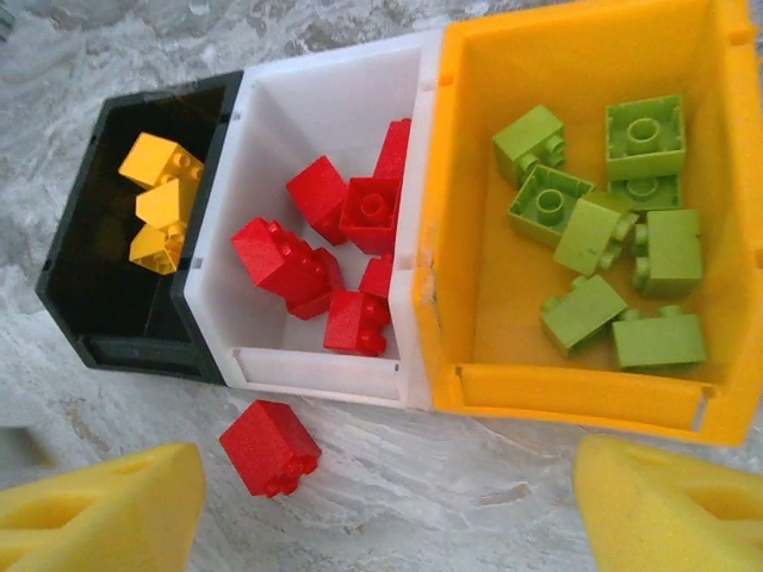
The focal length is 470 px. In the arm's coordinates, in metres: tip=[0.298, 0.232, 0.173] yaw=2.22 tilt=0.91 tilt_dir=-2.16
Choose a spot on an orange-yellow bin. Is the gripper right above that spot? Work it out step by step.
Orange-yellow bin: pixel (572, 393)
Going straight down, the gripper lands at: (513, 470)
Error right in the picture ≈ 0.033 m
Error up in the picture ≈ 0.027 m
Picture right, in the arm's axes = (cos(yaw), sin(yaw)) = (cos(2.22), sin(2.22)) = (-0.605, 0.797)
Picture up, in the arm's axes = (-sin(yaw), cos(yaw)) = (-0.797, -0.605)
Move = error right × picture right + error up × picture up = 0.033 × (-0.605, 0.797) + 0.027 × (-0.797, -0.605) = (-0.041, 0.010) m
Goal = tip + move = (0.298, 0.232) + (-0.041, 0.010) = (0.257, 0.242) m
Length of the move = √((-0.041)² + 0.010²) = 0.042 m
Lined up (within 0.02 m)? 0.042 ≥ 0.02, so no
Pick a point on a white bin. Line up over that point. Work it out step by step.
White bin: pixel (316, 370)
Going straight down, the gripper lands at: (513, 470)
Error right in the picture ≈ -0.083 m
Error up in the picture ≈ 0.049 m
Picture right, in the arm's axes = (cos(yaw), sin(yaw)) = (cos(2.22), sin(2.22)) = (-0.605, 0.797)
Picture up, in the arm's axes = (-sin(yaw), cos(yaw)) = (-0.797, -0.605)
Move = error right × picture right + error up × picture up = -0.083 × (-0.605, 0.797) + 0.049 × (-0.797, -0.605) = (0.011, -0.096) m
Goal = tip + move = (0.298, 0.232) + (0.011, -0.096) = (0.309, 0.136) m
Length of the move = √(0.011² + (-0.096)²) = 0.097 m
Lined up before moving (within 0.02 m)? 0.097 ≥ 0.02, so no
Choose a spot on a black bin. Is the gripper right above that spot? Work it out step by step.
Black bin: pixel (90, 298)
Going straight down, the gripper lands at: (513, 470)
Error right in the picture ≈ -0.243 m
Error up in the picture ≈ 0.109 m
Picture right, in the arm's axes = (cos(yaw), sin(yaw)) = (cos(2.22), sin(2.22)) = (-0.605, 0.797)
Picture up, in the arm's axes = (-sin(yaw), cos(yaw)) = (-0.797, -0.605)
Move = error right × picture right + error up × picture up = -0.243 × (-0.605, 0.797) + 0.109 × (-0.797, -0.605) = (0.060, -0.260) m
Goal = tip + move = (0.298, 0.232) + (0.060, -0.260) = (0.358, -0.028) m
Length of the move = √(0.060² + (-0.260)²) = 0.267 m
Lined up (within 0.02 m)? 0.267 ≥ 0.02, so no
